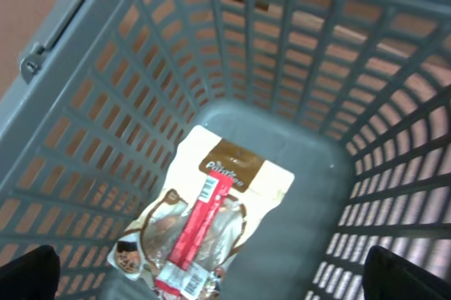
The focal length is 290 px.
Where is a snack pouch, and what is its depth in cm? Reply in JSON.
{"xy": [176, 247], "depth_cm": 35.2}
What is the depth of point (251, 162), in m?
0.388
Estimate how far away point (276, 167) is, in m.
0.385
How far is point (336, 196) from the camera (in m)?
0.363
